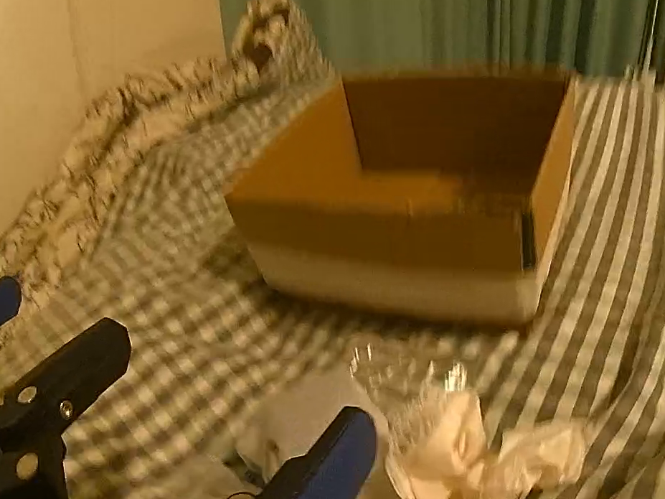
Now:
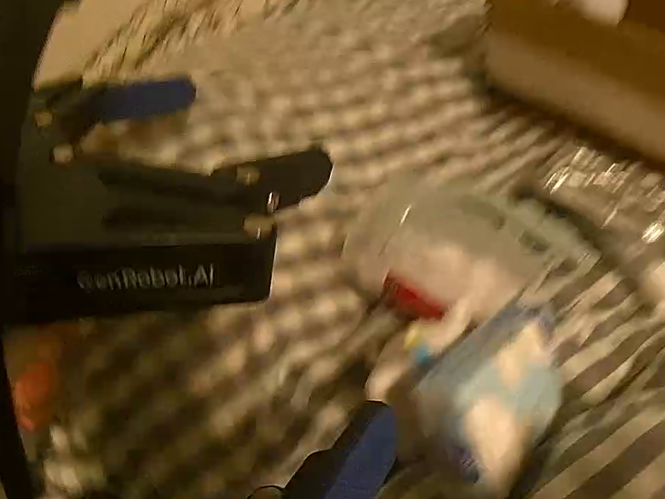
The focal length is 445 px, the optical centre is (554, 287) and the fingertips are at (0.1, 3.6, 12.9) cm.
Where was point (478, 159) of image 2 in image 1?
[272, 388]
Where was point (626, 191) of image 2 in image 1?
[418, 377]
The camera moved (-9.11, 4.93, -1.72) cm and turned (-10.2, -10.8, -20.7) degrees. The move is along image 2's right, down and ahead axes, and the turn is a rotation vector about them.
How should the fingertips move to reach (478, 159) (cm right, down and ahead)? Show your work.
Match in image 1: (272, 388)
Lens distortion: too large to triangulate
Depth by eye ≈ 31.0 cm
Right of the camera ≈ -5.5 cm
Down from the camera ≈ -9.3 cm
From the fingertips = (right, down, depth) - fingertips = (-5.5, -9.3, 31.0) - (0.1, 3.6, 12.9) = (-5.6, -12.9, 18.1) cm
Between the fingers? no
